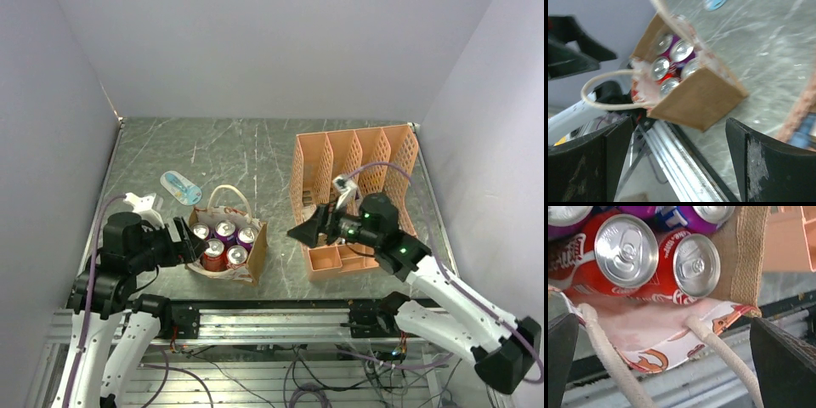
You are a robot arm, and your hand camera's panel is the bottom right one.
remaining fingertip advance to the red cans near x=626, y=249, in cm? Round it. Answer in JSON.
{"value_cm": 8}
Need the left-right offset of the red cans near x=626, y=249 wrt the fingertips. I need it in cm. Round it. Answer in JSON. Use signs: + is right.
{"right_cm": -3}
Say whether the arm needs to shift left or right to align with the cream handle near x=640, y=397. Answer in JSON.
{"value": "left"}
